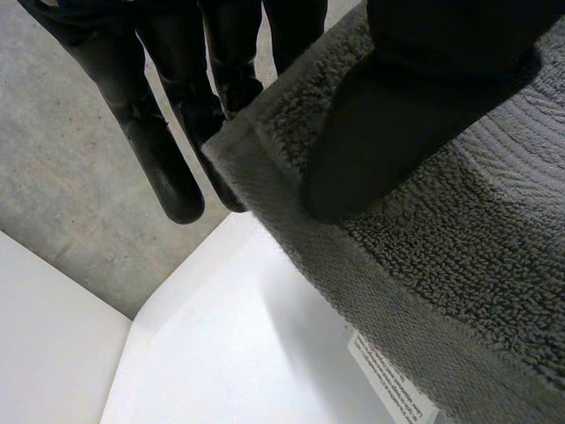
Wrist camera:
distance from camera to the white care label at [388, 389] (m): 0.132
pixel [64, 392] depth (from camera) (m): 0.334
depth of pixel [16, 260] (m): 0.430
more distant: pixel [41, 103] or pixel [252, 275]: pixel [41, 103]
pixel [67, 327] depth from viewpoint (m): 0.406
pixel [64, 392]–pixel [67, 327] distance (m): 0.092
